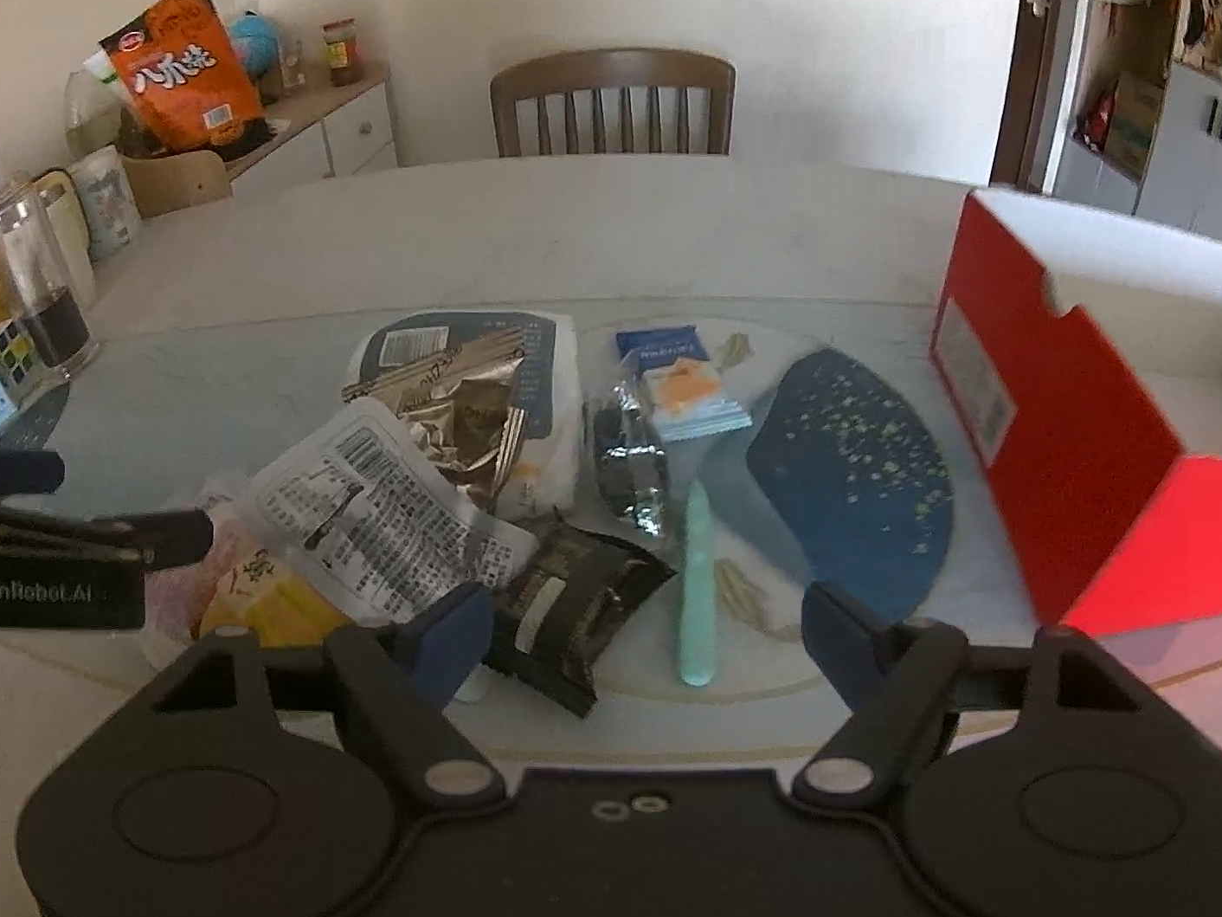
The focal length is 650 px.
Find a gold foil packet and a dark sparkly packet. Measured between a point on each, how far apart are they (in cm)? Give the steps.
Gold foil packet: at (460, 414), depth ≈ 23.9 cm
Dark sparkly packet: at (557, 616), depth ≈ 20.7 cm
Offset in the image plane ≈ 8.0 cm
Depth offset = 23.9 − 20.7 = 3.2 cm
Distance = √(offset in the image plane² + depth offset²) = √(8.0² + 3.2²) = 8.6 cm
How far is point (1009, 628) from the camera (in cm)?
23.0
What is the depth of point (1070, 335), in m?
0.21
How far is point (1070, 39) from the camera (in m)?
2.00
